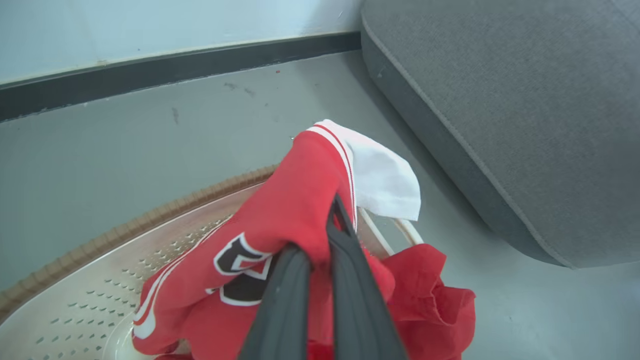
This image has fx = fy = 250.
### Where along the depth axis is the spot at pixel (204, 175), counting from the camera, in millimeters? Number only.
352

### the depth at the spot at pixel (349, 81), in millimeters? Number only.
545

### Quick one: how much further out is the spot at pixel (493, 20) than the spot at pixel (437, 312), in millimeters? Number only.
124

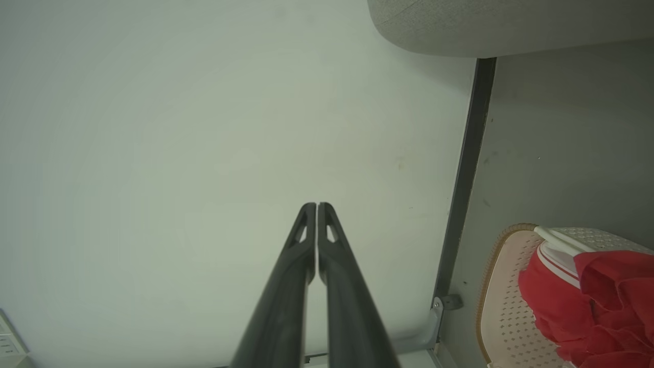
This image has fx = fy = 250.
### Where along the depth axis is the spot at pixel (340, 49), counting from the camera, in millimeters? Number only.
506

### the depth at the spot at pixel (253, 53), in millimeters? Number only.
489

